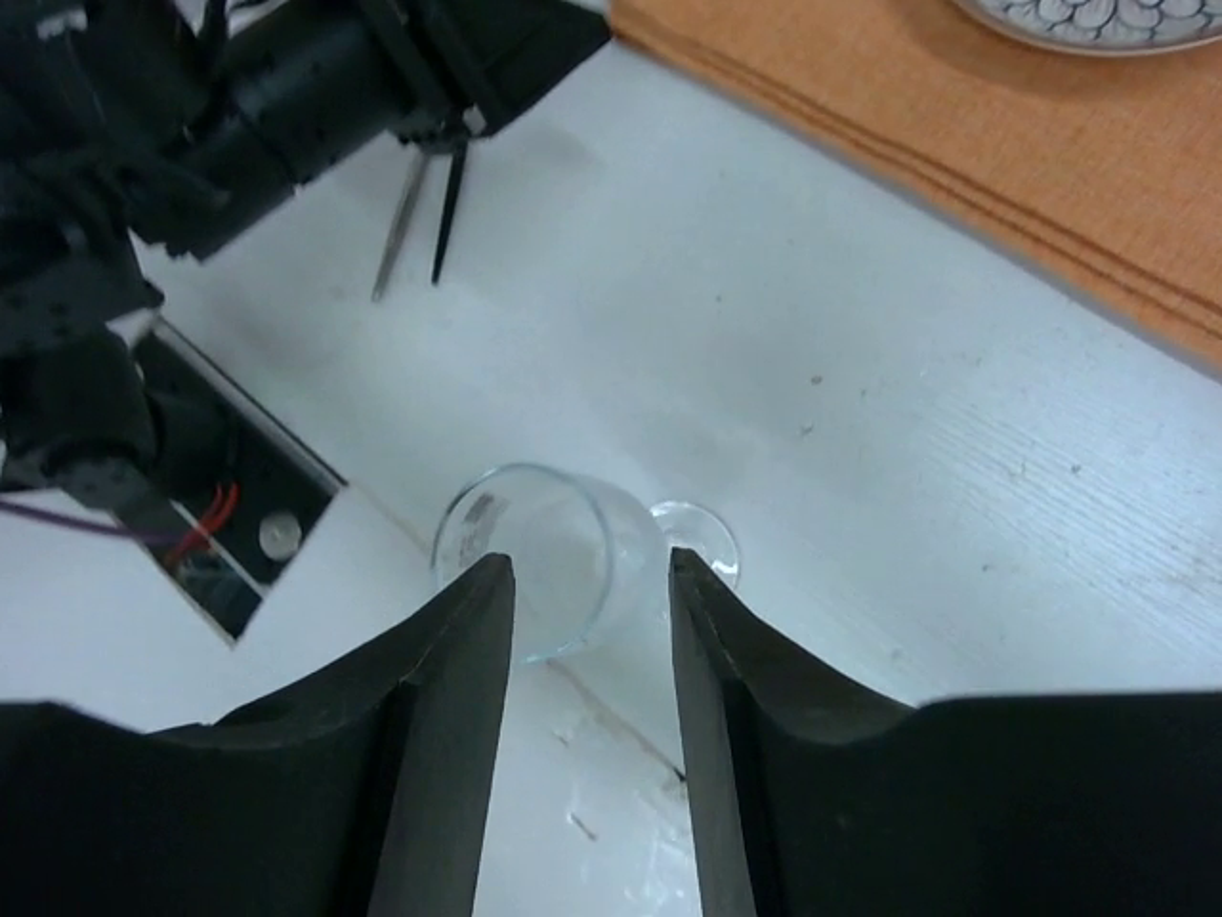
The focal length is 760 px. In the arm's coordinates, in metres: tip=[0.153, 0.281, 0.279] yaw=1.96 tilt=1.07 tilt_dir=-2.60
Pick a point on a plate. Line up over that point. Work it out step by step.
Plate: pixel (1079, 27)
Where the gripper would land: (738, 585)
Offset right in the picture ≈ 0.180 m
Offset up in the picture ≈ 0.265 m
Picture right, in the arm's axes = (cos(yaw), sin(yaw)) = (cos(1.96), sin(1.96)) = (-0.379, 0.925)
Picture up, in the arm's axes = (-sin(yaw), cos(yaw)) = (-0.925, -0.379)
Move = offset right × picture right + offset up × picture up = 0.180 × (-0.379, 0.925) + 0.265 × (-0.925, -0.379) = (-0.313, 0.066) m
Target = tip + move = (0.153, 0.281) + (-0.313, 0.066) = (-0.160, 0.347) m
Length of the move = √((-0.313)² + 0.066²) = 0.320 m
Already lined up (within 0.02 m)? 0.320 ≥ 0.02, so no
